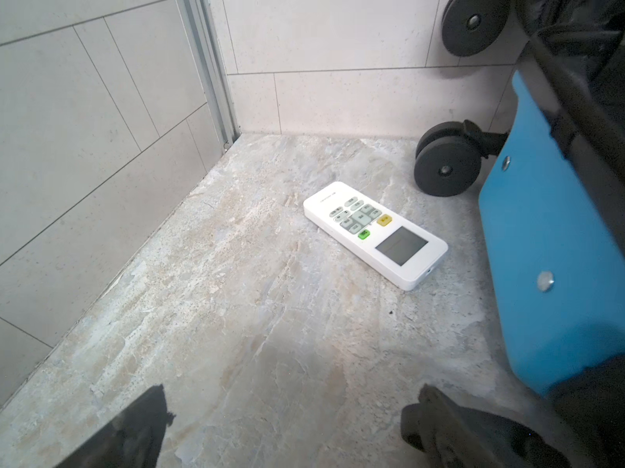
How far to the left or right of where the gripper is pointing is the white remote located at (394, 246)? right by 3.4 inches
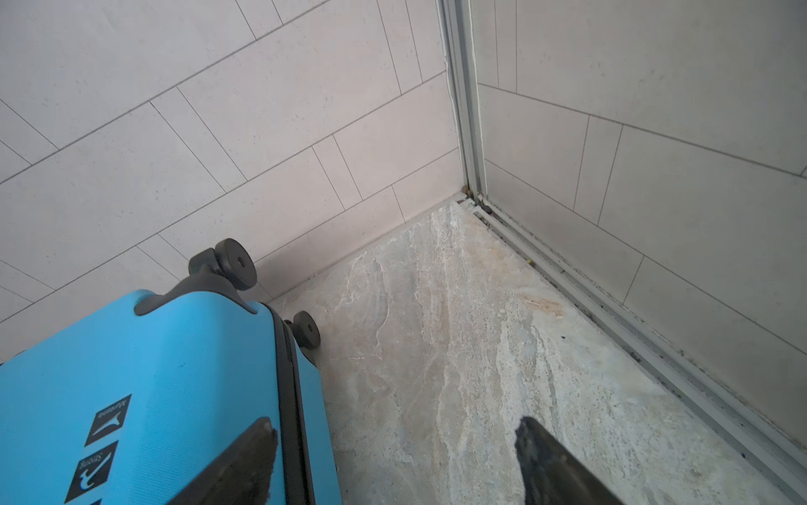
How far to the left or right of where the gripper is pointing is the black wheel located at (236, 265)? left by 6.4 inches
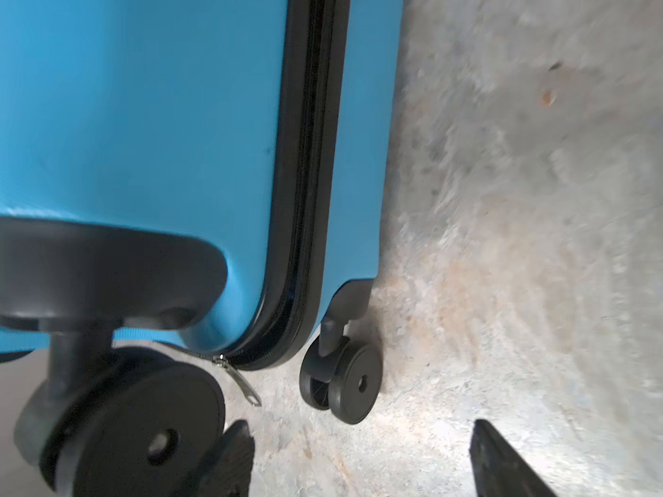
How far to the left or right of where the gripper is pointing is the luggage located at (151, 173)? left by 2.7 inches
